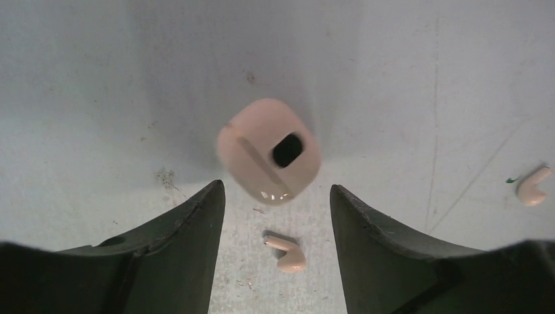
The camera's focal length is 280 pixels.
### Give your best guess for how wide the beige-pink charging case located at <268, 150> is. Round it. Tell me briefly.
The beige-pink charging case located at <268, 150>: about 0.05 meters.

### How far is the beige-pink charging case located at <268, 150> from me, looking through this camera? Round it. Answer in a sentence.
It's about 0.13 meters away.

